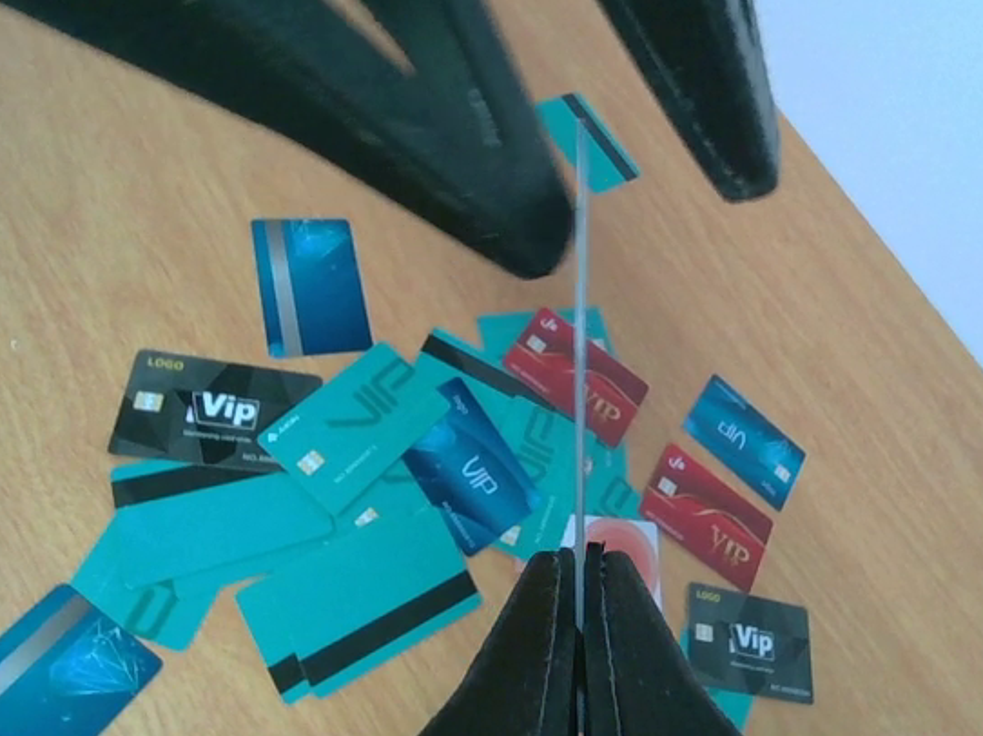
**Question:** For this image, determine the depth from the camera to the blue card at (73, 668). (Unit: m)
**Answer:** 0.276 meters

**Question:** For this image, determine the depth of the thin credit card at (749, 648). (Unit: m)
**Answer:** 0.404 meters

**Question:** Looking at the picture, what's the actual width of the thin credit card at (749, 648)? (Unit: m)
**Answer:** 0.052 meters

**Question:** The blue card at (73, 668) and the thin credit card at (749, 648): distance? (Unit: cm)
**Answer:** 32.6 centimeters

